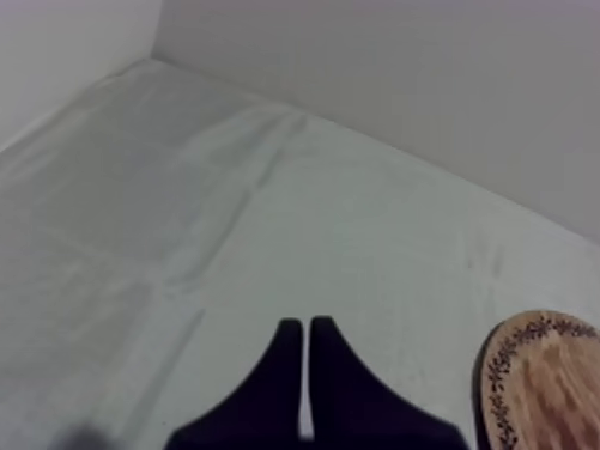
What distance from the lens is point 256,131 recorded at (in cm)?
56.8

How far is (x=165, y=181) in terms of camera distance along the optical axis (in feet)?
1.471

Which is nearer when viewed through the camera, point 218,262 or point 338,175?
point 218,262

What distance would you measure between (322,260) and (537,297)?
0.829 ft

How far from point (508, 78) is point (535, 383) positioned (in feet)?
1.283

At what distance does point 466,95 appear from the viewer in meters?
0.574

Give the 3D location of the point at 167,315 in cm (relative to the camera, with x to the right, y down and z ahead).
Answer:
(-9.8, 6.7, 32.8)

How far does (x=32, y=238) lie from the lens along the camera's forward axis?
0.348 m

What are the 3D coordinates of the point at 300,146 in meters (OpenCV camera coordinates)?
(0.000, -0.097, 0.567)

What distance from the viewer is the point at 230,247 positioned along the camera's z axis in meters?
0.401

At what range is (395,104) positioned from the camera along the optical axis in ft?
2.002

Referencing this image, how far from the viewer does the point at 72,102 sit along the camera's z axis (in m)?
0.518

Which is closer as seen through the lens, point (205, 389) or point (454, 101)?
point (205, 389)

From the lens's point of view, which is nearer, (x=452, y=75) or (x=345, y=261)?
(x=345, y=261)

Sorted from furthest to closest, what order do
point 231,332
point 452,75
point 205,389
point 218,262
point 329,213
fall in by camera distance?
point 452,75 → point 329,213 → point 218,262 → point 231,332 → point 205,389

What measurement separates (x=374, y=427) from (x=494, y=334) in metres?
0.372

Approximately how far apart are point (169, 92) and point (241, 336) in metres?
0.394

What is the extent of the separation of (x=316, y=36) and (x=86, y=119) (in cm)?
32.0

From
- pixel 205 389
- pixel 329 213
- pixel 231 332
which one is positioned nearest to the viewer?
pixel 205 389

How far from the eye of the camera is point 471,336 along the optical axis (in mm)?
390

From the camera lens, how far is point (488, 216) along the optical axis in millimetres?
567

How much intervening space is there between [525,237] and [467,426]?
1.077 ft

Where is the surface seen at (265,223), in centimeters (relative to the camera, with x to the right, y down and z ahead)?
(-3.3, -0.2, 43.6)
